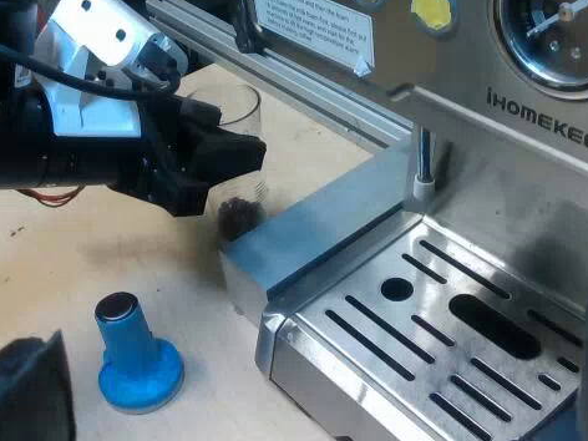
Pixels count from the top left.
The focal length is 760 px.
Q: From the camera, how far is the drip tray located at (434, 304)?
A: Its depth is about 43.3 centimetres.
Q: Range to the worktop located at (47, 267)?
A: I'd say 57.2 centimetres.
Q: I'm wondering how far the worktop located at (47, 267) is from the drip tray located at (434, 304).
A: That's roughly 29.7 centimetres.
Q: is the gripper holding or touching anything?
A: It's right by the clear glass with dark contents, but I can't tell from this view whether it's touching it.
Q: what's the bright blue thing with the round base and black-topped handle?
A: It looks like a coffee tamper standing on its base.
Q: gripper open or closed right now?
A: Can't tell for sure
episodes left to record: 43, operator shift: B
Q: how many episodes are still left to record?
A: There are 43 episodes left to record.
